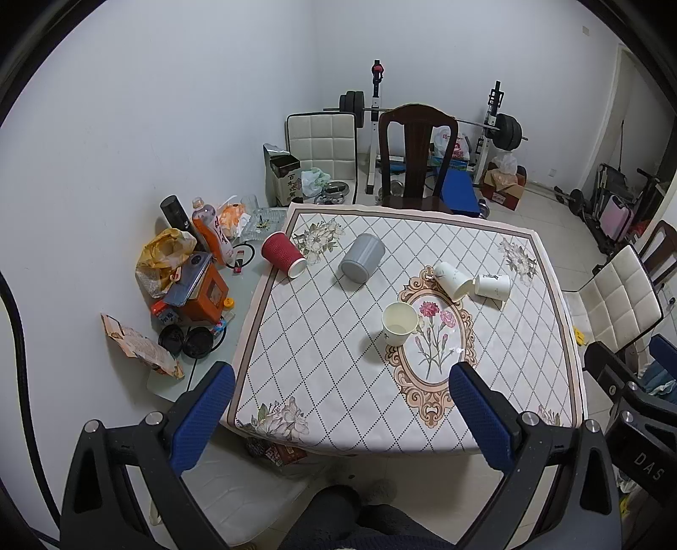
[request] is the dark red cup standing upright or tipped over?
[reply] tipped over
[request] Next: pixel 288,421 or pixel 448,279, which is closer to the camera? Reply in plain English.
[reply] Between pixel 288,421 and pixel 448,279, the one that comes first in depth is pixel 288,421.
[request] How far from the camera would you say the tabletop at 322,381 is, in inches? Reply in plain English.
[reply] From the lens, the tabletop at 322,381 is about 20.5 inches away.
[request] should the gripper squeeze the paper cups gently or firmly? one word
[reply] Gently
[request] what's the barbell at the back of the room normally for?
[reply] It's used for lifting weights as strength training.
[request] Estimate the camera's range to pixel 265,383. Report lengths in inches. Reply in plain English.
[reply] The camera is separated from pixel 265,383 by 20.5 inches.
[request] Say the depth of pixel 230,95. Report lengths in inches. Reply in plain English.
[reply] Pixel 230,95 appears at a camera distance of 28.2 inches.
